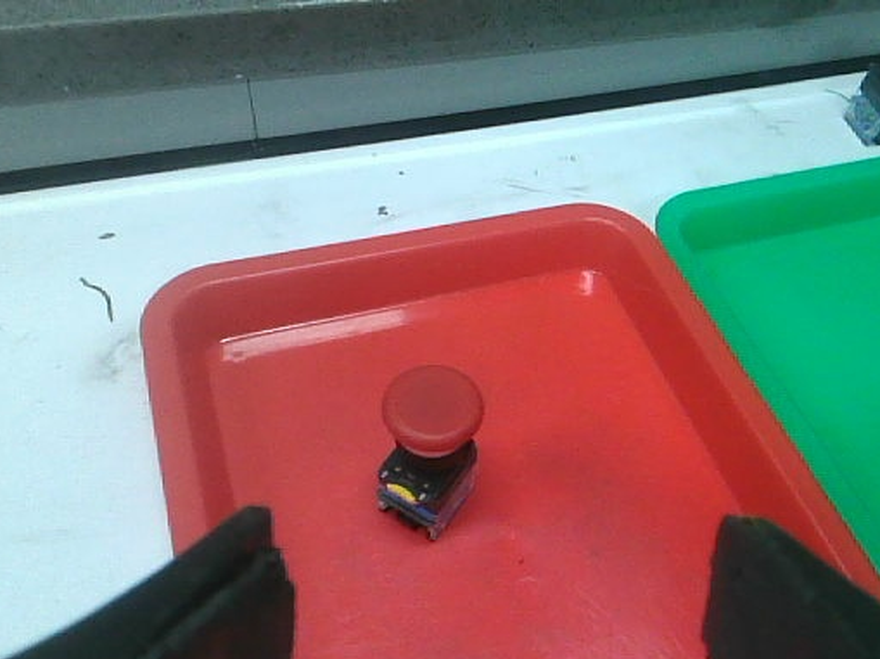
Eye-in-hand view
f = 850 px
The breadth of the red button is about 3.8 centimeters.
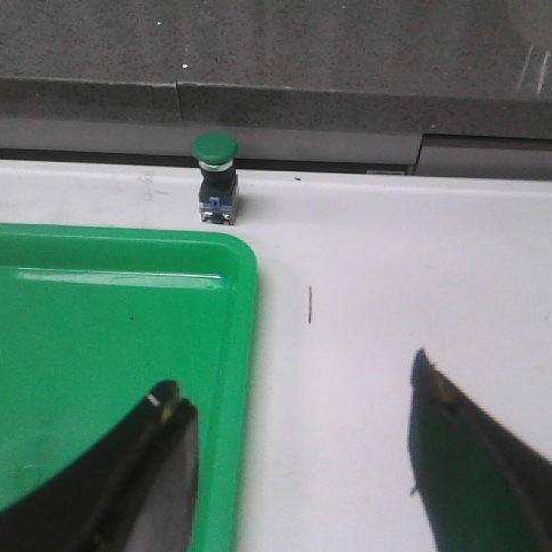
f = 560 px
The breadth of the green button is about 3.7 centimeters.
